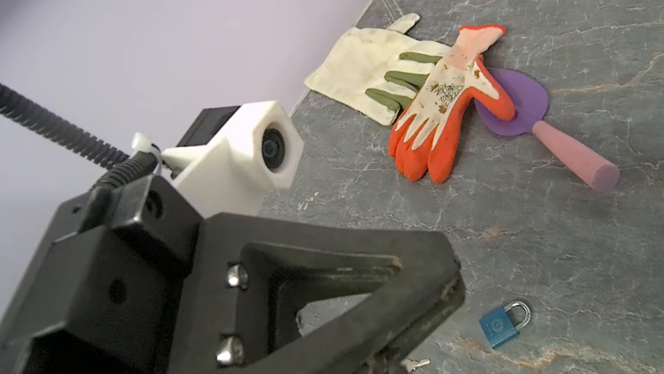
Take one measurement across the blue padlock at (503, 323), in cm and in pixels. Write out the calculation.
True span ≈ 4.6 cm
Edge pixels: (484, 336), (530, 307)
Span in the image = √((530 - 484)² + (336 - 307)²) = 54 px
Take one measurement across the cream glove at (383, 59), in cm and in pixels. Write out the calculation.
True span ≈ 17.7 cm
Edge pixels: (346, 105), (418, 19)
Span in the image = √((418 - 346)² + (105 - 19)²) = 112 px
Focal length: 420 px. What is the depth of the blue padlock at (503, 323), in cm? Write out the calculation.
Depth = focal length · true span / span in the image = 420 · 4.6 / 54 = 35.8 cm
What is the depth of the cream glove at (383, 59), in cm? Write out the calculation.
Depth = focal length · true span / span in the image = 420 · 17.7 / 112 = 66.4 cm
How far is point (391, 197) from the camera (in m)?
0.50
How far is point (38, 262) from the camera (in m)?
0.11
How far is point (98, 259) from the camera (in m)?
0.10
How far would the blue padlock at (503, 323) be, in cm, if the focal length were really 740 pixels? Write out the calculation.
Depth = focal length · true span / span in the image = 740 · 4.6 / 54 = 63.0 cm
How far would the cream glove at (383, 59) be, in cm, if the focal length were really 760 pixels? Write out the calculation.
Depth = focal length · true span / span in the image = 760 · 17.7 / 112 = 120.1 cm
